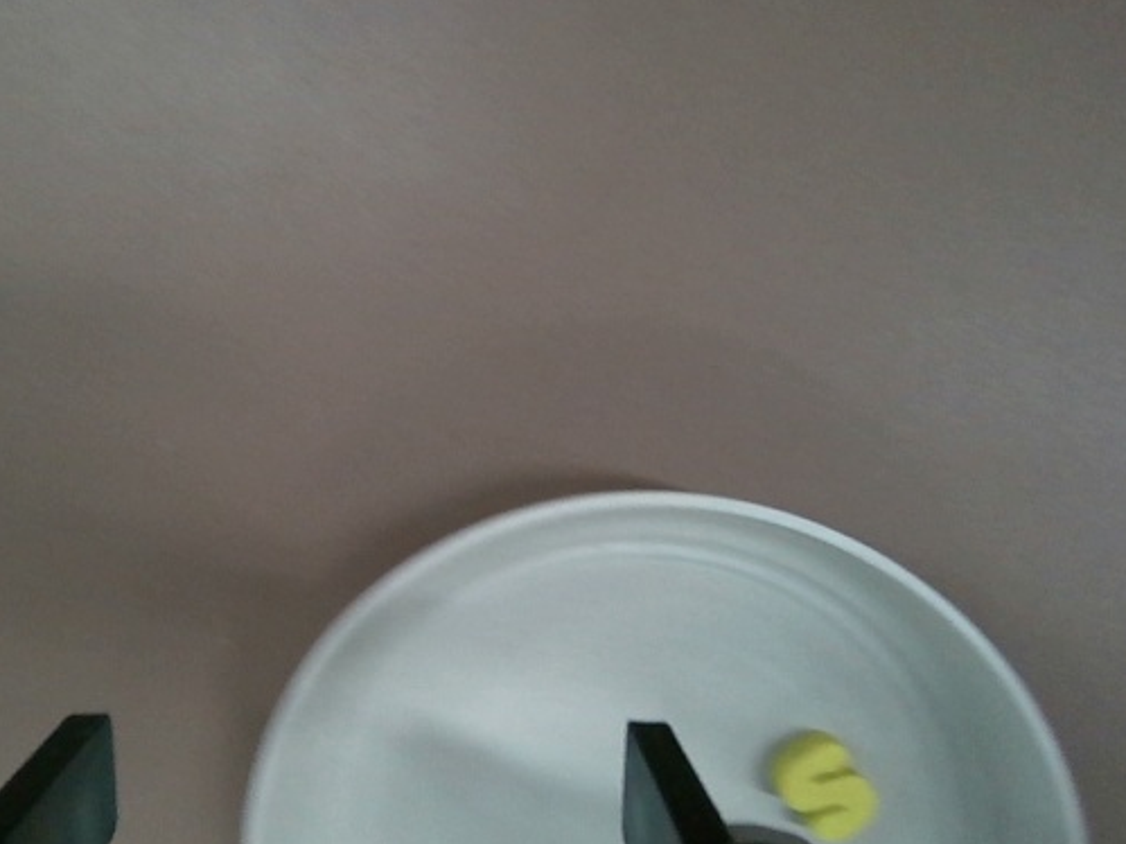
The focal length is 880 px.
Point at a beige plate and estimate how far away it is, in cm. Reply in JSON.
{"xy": [563, 635], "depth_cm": 22.6}
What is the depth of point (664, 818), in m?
0.121
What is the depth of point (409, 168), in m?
0.224
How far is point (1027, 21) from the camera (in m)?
0.206
